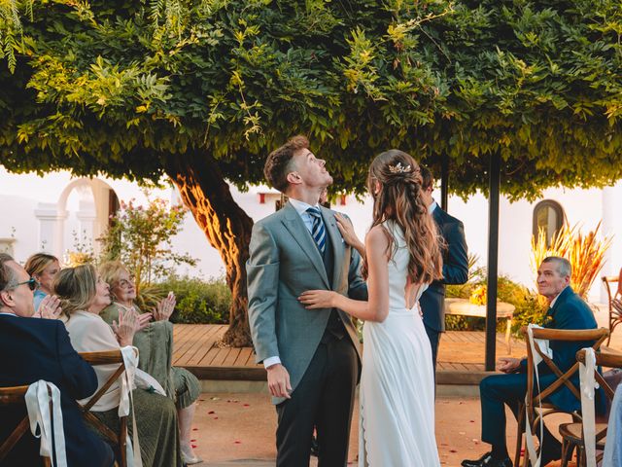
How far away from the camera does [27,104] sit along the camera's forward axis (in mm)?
6027

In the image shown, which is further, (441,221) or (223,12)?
(223,12)

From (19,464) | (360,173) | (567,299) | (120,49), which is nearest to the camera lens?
(19,464)

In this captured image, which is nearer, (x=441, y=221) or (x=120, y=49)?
(x=441, y=221)

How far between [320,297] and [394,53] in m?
3.54

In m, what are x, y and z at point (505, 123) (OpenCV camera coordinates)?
(1.75, -0.99, 6.04)

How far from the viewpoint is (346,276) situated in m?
3.37

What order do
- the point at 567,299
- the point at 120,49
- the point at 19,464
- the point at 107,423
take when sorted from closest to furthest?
the point at 19,464 < the point at 107,423 < the point at 567,299 < the point at 120,49

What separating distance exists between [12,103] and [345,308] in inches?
172

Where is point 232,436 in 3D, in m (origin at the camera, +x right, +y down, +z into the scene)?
(-0.68, 1.76, 5.82)

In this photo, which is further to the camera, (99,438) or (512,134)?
(512,134)

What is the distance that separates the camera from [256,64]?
568cm

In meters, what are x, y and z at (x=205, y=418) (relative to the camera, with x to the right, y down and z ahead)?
(-1.00, 1.76, 6.38)

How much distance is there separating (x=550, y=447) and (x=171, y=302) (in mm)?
2879

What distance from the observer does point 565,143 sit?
6.84 metres

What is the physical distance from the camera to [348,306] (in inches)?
121

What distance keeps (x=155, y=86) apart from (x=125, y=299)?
185 centimetres

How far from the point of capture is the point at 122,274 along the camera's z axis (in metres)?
4.65

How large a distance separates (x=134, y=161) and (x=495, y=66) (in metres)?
5.15

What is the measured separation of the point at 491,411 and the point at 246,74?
3.31 m

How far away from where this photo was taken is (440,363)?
8211 mm

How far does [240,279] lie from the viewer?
29.7 ft

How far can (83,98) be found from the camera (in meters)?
5.54
